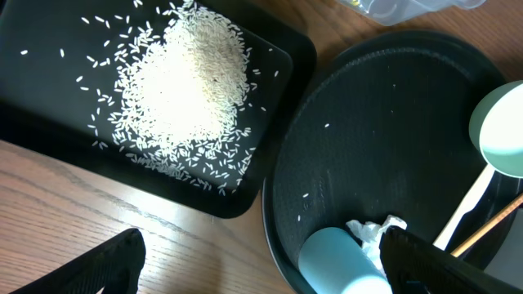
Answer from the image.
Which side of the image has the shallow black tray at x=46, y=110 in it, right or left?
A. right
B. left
B. left

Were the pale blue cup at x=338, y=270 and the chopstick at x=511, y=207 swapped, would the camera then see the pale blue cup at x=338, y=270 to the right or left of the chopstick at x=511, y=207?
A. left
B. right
B. right

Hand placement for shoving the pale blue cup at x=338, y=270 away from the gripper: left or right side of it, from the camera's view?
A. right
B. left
B. left

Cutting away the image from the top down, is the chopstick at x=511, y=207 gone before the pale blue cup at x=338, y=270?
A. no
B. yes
B. yes

